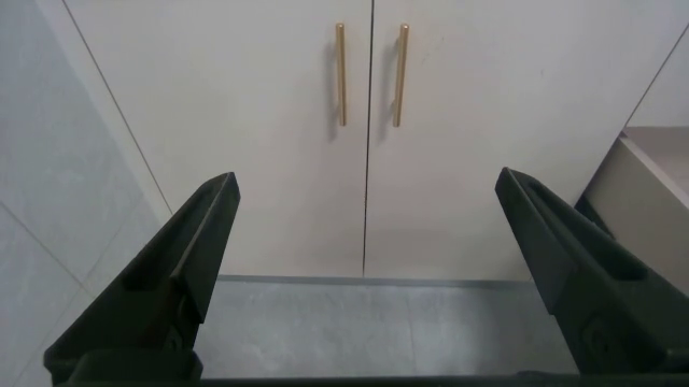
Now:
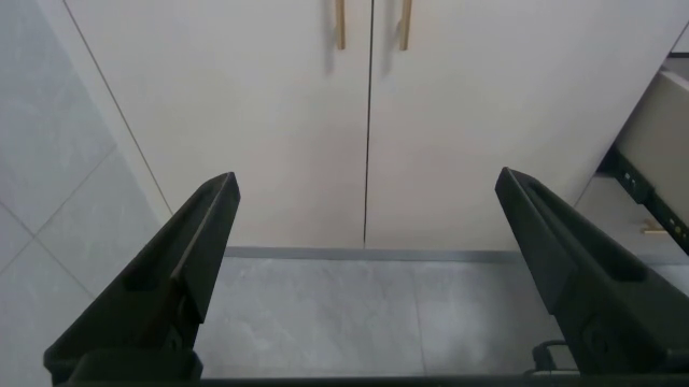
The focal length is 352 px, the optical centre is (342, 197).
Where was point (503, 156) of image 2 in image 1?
[486, 204]
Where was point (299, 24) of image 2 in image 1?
[307, 103]
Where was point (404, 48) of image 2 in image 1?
[397, 123]
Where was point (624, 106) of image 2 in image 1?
[592, 166]
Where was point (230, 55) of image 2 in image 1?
[247, 126]
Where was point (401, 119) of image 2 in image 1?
[395, 176]
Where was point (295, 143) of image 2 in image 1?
[302, 193]
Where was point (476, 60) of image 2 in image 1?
[460, 131]
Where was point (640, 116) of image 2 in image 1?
[606, 173]
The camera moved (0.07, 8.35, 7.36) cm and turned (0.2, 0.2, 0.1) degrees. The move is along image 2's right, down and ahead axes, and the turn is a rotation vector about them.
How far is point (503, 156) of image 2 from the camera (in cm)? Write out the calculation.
Match in image 1: (486, 204)
Lens distortion: small
With the camera's turn undone = (486, 204) rotated by (-0.2, -0.2, -0.1) degrees = (485, 205)
Disparity in y = 205 − 156 = 49 px
Pixels from centre = 205 − 197 = 8 px
Depth = (focal length × move down − pixels from centre × move ahead) ÷ disparity = (352 × 8.35 − 8 × 7.36) ÷ 49 = (2939.2 − 58.88) ÷ 49 = 2880.32 ÷ 49 = 58.8 cm
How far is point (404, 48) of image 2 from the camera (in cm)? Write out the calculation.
Match in image 1: (397, 123)
Lens distortion: small
With the camera's turn undone = (397, 123) rotated by (-0.2, -0.2, -0.1) degrees = (396, 124)
Disparity in y = 124 − 48 = 76 px
Pixels from centre = 124 − 197 = -73 px
Depth = (focal length × move down − pixels from centre × move ahead) ÷ disparity = (352 × 8.35 − (-73) × 7.36) ÷ 76 = (2939.2 − (-537.28)) ÷ 76 = 3476.48 ÷ 76 = 45.7 cm
